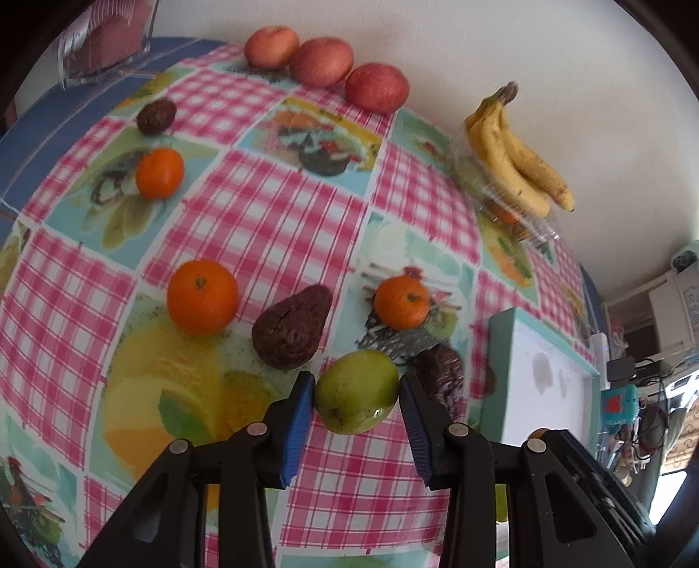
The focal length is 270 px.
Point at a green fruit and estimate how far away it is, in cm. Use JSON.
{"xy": [358, 389], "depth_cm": 10.9}
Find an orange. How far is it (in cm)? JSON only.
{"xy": [161, 168], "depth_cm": 11.6}
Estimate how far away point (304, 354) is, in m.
0.127
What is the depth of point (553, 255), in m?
0.374
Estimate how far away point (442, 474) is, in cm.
6.2
